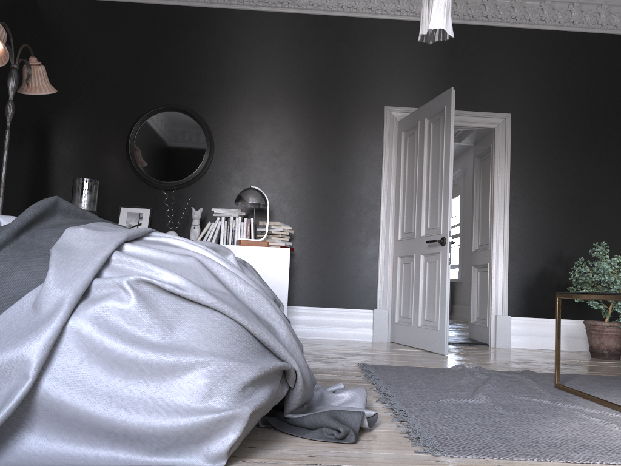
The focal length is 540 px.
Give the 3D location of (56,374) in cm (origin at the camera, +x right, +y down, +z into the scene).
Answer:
(-70, 36, 147)

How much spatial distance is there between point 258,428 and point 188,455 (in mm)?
483

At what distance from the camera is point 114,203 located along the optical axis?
18.6 ft

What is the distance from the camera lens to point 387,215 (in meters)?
5.75

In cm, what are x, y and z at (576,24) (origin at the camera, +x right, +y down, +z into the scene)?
(295, -243, 597)

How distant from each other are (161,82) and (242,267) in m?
3.79

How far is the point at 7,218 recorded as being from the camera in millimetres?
2198

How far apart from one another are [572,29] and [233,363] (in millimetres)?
6050

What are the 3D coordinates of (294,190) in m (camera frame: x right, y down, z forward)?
(-0.17, -0.57, 5.75)

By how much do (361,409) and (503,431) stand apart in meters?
0.55

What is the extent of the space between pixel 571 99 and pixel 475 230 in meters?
1.77

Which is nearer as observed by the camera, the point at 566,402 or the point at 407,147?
the point at 566,402

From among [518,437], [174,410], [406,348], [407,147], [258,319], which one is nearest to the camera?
[174,410]

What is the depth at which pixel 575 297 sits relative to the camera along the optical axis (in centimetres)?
298

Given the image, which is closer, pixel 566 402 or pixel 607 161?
pixel 566 402

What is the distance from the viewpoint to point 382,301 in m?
5.65

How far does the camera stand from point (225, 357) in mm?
1601

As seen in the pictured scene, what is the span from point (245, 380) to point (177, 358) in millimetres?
207

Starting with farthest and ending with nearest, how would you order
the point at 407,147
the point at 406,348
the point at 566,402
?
the point at 407,147, the point at 406,348, the point at 566,402

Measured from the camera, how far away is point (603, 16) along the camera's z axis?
19.6 ft

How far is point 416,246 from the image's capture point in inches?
206

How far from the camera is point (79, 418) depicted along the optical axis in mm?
1448
